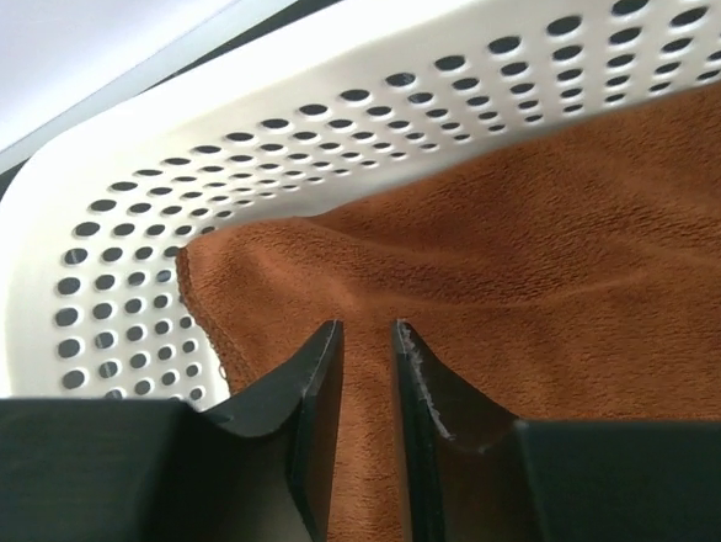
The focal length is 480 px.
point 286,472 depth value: 6 cm
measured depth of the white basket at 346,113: 13 cm
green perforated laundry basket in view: no
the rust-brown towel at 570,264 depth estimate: 16 cm
